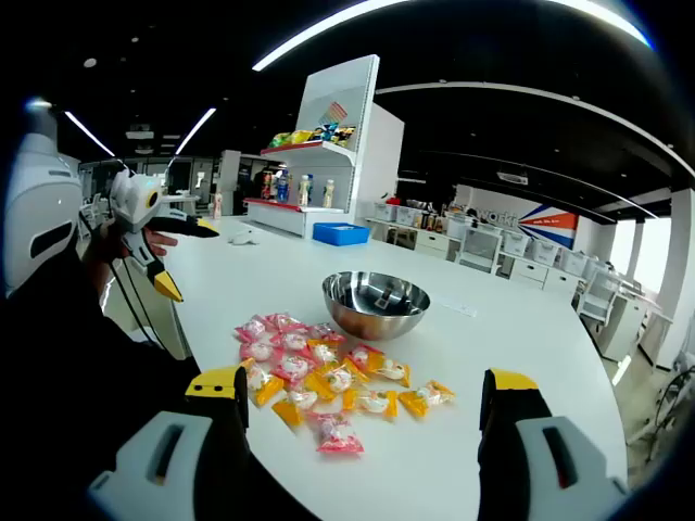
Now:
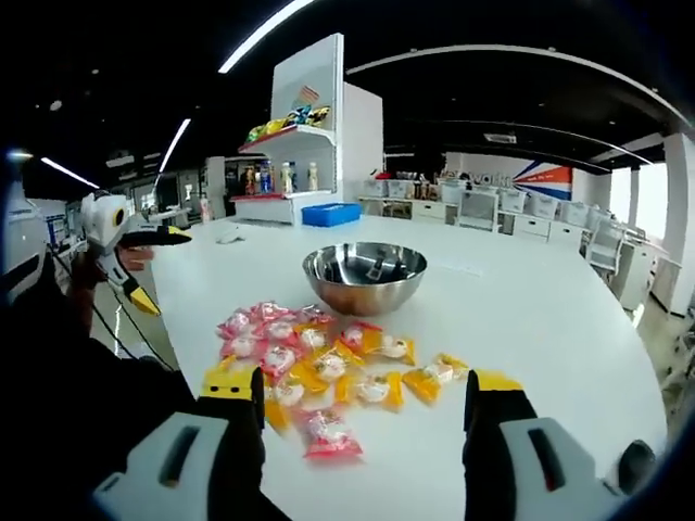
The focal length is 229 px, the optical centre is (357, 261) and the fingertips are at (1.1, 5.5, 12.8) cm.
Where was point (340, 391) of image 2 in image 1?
[348, 401]
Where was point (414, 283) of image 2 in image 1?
[416, 318]
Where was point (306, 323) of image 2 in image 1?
[319, 339]
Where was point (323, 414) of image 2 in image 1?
[334, 417]
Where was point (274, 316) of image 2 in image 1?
[289, 328]
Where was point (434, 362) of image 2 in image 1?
[426, 386]
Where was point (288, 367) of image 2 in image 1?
[302, 375]
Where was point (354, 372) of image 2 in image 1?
[357, 387]
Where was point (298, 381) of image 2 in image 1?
[312, 388]
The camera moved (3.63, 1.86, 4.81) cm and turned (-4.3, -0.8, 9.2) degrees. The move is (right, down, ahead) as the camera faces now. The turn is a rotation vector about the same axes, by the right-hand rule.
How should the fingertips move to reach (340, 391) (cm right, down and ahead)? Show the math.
Match in image 1: (348, 401)
Lens distortion: too large to triangulate
Estimated depth: about 21.4 cm
Right of the camera: about -1.8 cm
Down from the camera: about 13.8 cm
From the fingertips = (right, down, depth) - fingertips = (-1.8, 13.8, 21.4) - (1.1, 5.5, 12.8) = (-2.9, 8.3, 8.6) cm
Would closing now pinch that exact spot? no
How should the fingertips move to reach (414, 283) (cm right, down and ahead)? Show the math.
Match in image 1: (416, 318)
Lens distortion: too large to triangulate
Estimated depth: about 30.9 cm
Right of the camera: about 7.8 cm
Down from the camera: about 3.1 cm
From the fingertips = (right, down, depth) - fingertips = (7.8, 3.1, 30.9) - (1.1, 5.5, 12.8) = (6.7, -2.4, 18.1) cm
Would closing now pinch that exact spot? no
